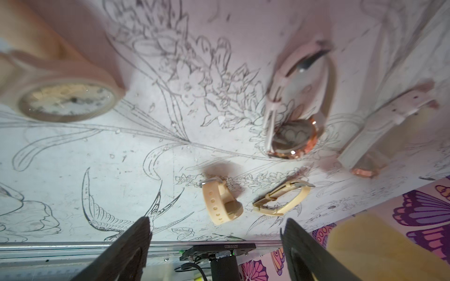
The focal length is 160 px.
Query: The looped beige watch at (289,185) — left of the gripper or not?
Result: No
Query: Approach-axis distance from fingertips to the yellow cloth at (368,246), please. Answer in a sentence.
Result: The yellow cloth at (368,246) is 2 centimeters ahead.
Query: Along the approach axis only, how far from the fingertips to the cream watch strap at (224,208)? Tell me briefly.
Result: 3 centimeters ahead.
Query: How much does the wrist need to advance for the fingertips to be even with the looped beige watch at (289,185)? Tell me briefly.
Result: The looped beige watch at (289,185): 8 centimeters.
